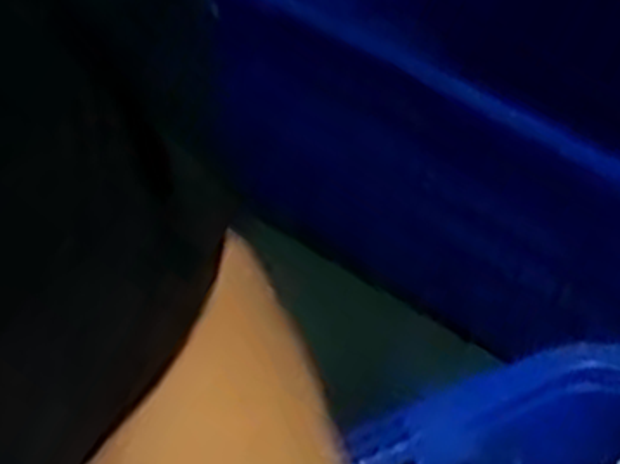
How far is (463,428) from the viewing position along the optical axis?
99.7 cm

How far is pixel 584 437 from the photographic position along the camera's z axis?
95.1 cm

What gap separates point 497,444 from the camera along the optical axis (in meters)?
0.99

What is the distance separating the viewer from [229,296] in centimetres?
35.2

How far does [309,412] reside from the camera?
347mm

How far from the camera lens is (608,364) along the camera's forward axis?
93.3cm

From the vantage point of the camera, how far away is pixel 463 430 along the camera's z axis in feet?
3.27

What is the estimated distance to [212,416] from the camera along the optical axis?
1.054ft

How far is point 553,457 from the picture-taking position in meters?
0.97
